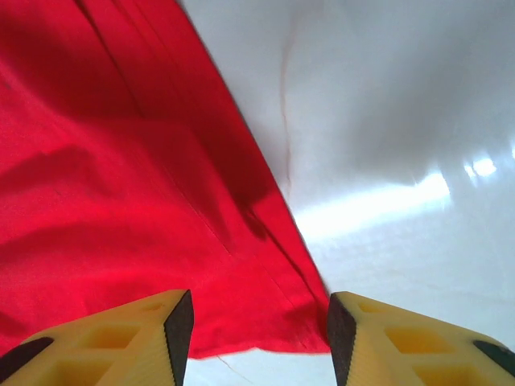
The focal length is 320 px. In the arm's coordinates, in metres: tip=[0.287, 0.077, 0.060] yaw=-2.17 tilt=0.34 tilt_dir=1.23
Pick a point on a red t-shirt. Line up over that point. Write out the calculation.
Red t-shirt: pixel (121, 185)
Where the gripper would land: (297, 215)
Error right in the image: about -0.085 m
Error up in the image: about 0.002 m
Image right, in the arm's axes = (cos(yaw), sin(yaw)) = (cos(-2.17), sin(-2.17)) = (-0.564, -0.826)
Image up, in the arm's axes = (-sin(yaw), cos(yaw)) = (0.826, -0.564)
Move = error right * image right + error up * image up = -0.085 * (-0.564, -0.826) + 0.002 * (0.826, -0.564) = (0.050, 0.069) m
New position = tip + move = (0.287, 0.077) + (0.050, 0.069) = (0.337, 0.146) m
Distance to move = sqrt(0.050^2 + 0.069^2) = 0.085 m
Lined up already (within 0.02 m)? 0.085 >= 0.02, so no
